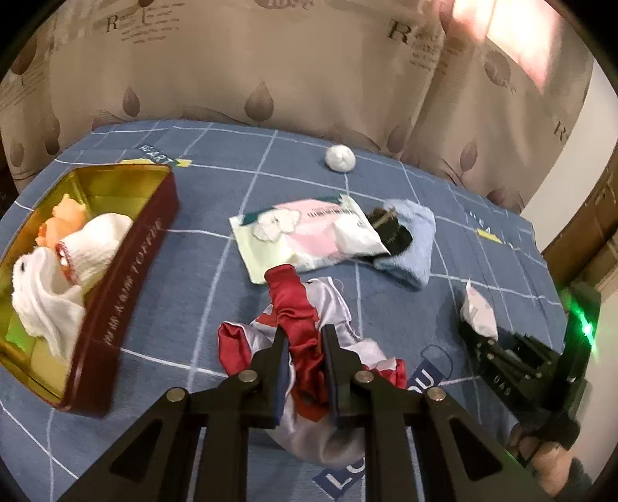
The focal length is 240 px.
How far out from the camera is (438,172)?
1.447 feet

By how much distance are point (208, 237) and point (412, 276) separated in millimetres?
201

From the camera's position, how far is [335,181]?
12.63 inches

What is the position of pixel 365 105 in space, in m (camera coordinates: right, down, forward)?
(0.110, -0.288, 0.345)

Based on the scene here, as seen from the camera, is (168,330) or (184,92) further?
(184,92)

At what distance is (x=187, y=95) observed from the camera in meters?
0.320

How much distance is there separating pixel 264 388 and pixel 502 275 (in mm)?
405

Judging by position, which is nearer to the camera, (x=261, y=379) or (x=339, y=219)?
(x=261, y=379)

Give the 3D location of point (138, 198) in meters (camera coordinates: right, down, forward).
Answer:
(-0.198, -0.081, 0.224)

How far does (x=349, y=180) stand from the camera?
33.4 centimetres

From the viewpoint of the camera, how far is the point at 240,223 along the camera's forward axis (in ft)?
0.755

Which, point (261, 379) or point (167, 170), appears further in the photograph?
point (167, 170)

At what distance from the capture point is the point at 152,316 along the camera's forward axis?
6.07 inches

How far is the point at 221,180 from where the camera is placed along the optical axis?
27.3cm

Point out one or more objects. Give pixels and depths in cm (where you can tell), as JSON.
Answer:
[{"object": "red tin", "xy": [127, 286], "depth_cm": 14.4}, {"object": "beige patterned curtain", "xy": [270, 69], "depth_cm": 29.4}, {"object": "orange soft toy", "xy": [62, 219]}]

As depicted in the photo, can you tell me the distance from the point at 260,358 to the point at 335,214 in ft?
0.517

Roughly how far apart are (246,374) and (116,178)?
0.902 ft

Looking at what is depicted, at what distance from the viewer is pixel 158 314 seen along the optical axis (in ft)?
0.514
